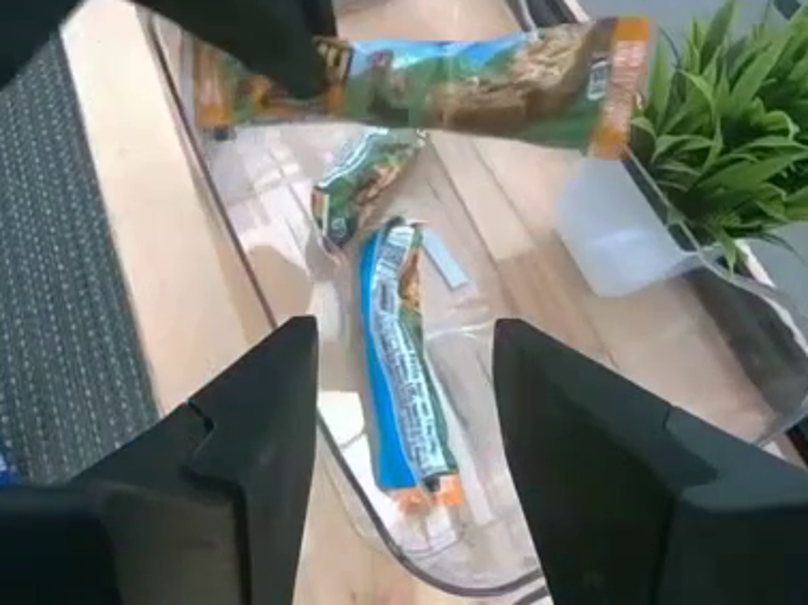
<question>Relative to my fingertips, how far to the side is the held bar at x=447, y=71?</question>
<answer>right 0.019 m</answer>
<question>Before grasping the plant at x=779, y=125, what lateral and vertical alignment move is needed?
A: right 0.144 m / up 0.003 m B: left 0.144 m / up 0.003 m</question>
<answer>A</answer>
<question>distance camera the plant at x=779, y=125
A: 0.794 m B: 0.440 m C: 0.244 m</question>
<answer>C</answer>
<question>How far is the held bar at x=447, y=71 from me, looking through this camera?
A: 0.796 m B: 0.310 m C: 0.194 m D: 0.497 m</question>
<answer>C</answer>
